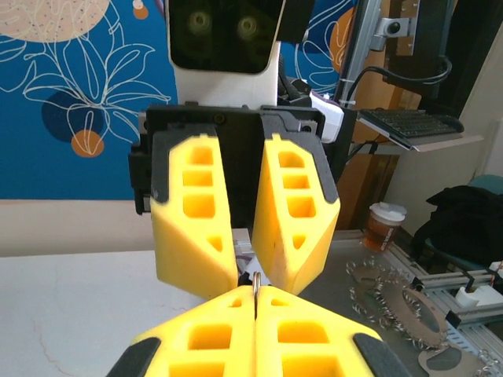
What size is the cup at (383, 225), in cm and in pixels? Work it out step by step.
Real size ≈ 14.5 cm
Endpoints: (378, 251), (389, 204)
Apparent size = √((389 − 378)² + (251 − 204)²) = 48 px
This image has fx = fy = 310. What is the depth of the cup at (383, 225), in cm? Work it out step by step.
Depth = focal length × real size ÷ apparent size = 310 × 14.5 ÷ 48 = 93.6 cm
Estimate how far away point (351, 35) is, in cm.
67.5
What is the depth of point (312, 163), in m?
0.127
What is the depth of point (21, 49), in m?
0.542
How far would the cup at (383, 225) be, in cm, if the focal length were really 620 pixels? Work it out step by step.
Depth = focal length × real size ÷ apparent size = 620 × 14.5 ÷ 48 = 187.3 cm
